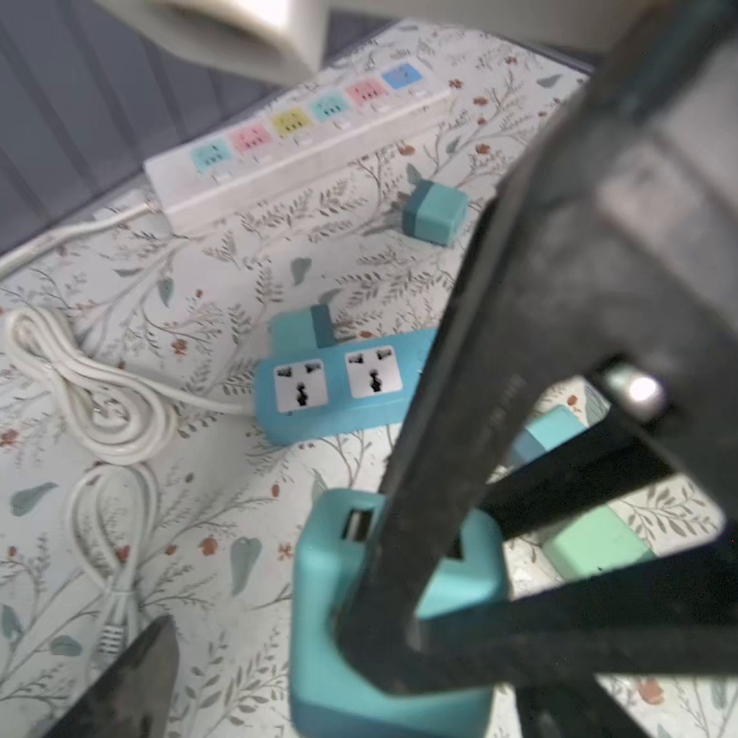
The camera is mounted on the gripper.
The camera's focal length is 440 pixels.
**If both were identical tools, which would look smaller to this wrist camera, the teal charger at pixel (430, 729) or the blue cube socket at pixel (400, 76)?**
the blue cube socket

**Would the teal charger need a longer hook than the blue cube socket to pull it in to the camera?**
no

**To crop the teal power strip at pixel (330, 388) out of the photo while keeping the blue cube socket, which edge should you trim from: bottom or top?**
bottom

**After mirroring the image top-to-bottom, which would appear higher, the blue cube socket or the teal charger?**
the teal charger

